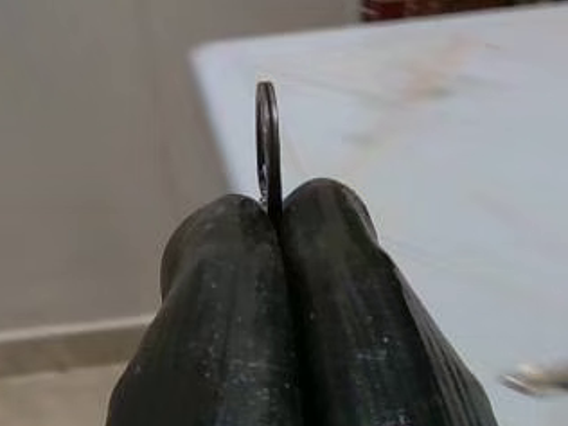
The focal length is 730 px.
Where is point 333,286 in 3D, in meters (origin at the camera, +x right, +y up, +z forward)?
(0.005, -0.007, 0.073)

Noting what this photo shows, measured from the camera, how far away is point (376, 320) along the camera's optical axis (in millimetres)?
68

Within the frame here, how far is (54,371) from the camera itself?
1.213 m

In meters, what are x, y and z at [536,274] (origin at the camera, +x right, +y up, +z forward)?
(0.088, -0.021, 0.263)

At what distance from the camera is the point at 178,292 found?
0.237 ft

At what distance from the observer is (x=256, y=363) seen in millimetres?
62

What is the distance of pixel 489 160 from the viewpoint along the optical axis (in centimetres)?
33.2

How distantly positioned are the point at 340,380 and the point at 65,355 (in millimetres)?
1217

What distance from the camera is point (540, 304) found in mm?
249

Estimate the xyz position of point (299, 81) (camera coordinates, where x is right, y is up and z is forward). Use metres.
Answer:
(0.008, 0.075, 0.412)

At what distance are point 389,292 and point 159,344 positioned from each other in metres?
0.023

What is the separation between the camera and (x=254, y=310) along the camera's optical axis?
0.068 metres

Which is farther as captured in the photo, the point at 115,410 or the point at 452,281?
the point at 452,281

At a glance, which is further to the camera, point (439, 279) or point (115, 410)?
point (439, 279)

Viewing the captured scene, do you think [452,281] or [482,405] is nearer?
[482,405]

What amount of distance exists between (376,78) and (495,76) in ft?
0.211

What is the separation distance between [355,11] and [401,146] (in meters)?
0.686

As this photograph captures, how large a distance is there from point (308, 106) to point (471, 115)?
0.082 meters

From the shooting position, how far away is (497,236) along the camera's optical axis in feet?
0.927

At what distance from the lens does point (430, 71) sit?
41.8 centimetres
